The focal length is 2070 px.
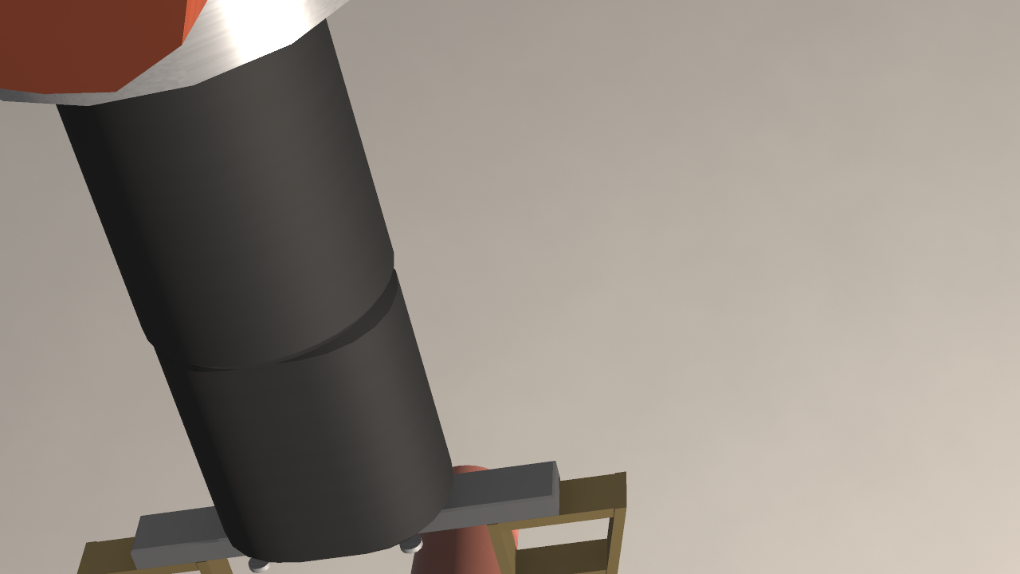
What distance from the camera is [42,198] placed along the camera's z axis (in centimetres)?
106.8

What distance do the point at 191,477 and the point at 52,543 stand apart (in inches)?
2.77

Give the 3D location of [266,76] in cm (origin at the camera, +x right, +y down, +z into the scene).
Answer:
(-4.4, -3.8, 37.7)

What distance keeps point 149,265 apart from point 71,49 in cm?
6.4

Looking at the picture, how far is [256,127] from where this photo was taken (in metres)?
0.379

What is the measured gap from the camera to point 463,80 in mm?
1109

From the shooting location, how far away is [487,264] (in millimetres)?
1048

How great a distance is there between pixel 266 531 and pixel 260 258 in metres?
0.076

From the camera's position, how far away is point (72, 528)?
3.181 ft

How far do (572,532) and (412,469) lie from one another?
0.539m

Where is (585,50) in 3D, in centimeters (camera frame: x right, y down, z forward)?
(4.1, -12.8, 112.0)

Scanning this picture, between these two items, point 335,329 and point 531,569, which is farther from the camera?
point 531,569

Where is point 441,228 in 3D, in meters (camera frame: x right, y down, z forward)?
(-0.035, -0.030, 1.059)

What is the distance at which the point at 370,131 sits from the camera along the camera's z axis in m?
1.091

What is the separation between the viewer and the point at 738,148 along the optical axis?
1086 millimetres

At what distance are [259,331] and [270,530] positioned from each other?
0.194 feet

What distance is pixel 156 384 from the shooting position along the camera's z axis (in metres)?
1.010

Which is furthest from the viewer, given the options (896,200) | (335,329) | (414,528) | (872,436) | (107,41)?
(896,200)

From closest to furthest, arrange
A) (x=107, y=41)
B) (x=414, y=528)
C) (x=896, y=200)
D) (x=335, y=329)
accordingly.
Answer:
(x=107, y=41) → (x=335, y=329) → (x=414, y=528) → (x=896, y=200)

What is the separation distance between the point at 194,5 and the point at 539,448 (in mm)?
679

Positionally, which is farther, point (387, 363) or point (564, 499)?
point (564, 499)

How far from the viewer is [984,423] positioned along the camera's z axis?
3.283 ft
